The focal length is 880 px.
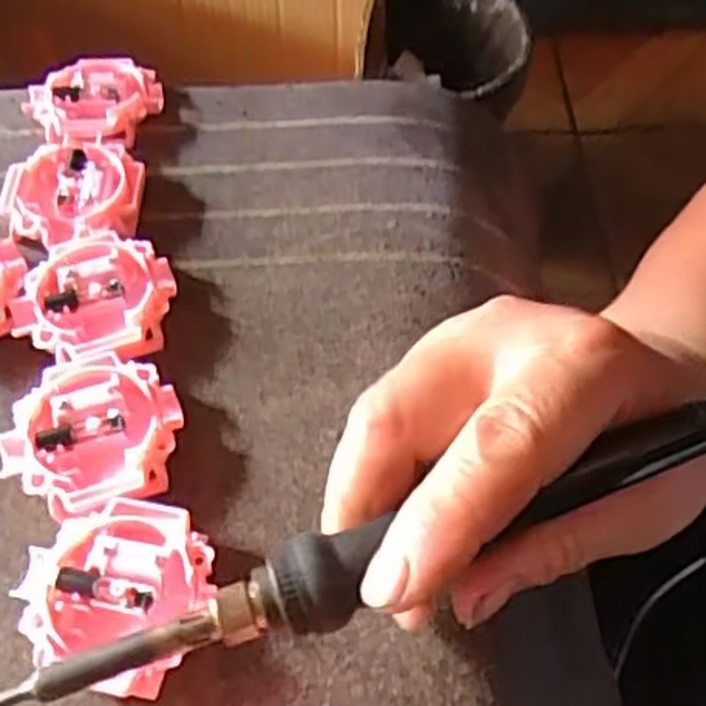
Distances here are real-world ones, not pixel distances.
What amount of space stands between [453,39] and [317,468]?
3.234ft

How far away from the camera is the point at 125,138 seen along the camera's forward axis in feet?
1.185

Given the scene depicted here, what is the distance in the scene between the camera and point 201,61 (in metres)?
0.894

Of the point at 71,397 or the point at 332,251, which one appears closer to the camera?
the point at 71,397

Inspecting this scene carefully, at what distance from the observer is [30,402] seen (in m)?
0.286

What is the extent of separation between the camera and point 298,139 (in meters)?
0.367

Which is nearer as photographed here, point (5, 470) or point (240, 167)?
point (5, 470)

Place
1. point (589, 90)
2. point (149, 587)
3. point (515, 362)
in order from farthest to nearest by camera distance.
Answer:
point (589, 90) → point (149, 587) → point (515, 362)

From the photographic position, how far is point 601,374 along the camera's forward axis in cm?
21.1

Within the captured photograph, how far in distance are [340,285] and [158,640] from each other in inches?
6.02

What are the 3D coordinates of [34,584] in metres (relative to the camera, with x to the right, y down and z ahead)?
(-0.090, 0.065, 0.252)

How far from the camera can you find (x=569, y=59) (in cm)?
139.1

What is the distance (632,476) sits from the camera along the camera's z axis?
216mm

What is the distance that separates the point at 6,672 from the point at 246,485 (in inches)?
3.33

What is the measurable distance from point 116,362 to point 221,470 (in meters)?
0.051

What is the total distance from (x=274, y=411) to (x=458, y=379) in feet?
0.294

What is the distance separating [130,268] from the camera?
31.5cm

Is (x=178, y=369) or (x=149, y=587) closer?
(x=149, y=587)

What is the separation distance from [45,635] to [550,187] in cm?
116.3

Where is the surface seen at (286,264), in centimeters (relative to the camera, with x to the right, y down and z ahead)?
(-2.5, -3.3, 32.8)

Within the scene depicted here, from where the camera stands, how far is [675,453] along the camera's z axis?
217mm

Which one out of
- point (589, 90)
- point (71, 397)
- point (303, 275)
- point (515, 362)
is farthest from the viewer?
point (589, 90)

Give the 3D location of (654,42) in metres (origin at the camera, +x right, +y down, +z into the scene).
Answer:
(0.492, -0.508, 1.426)
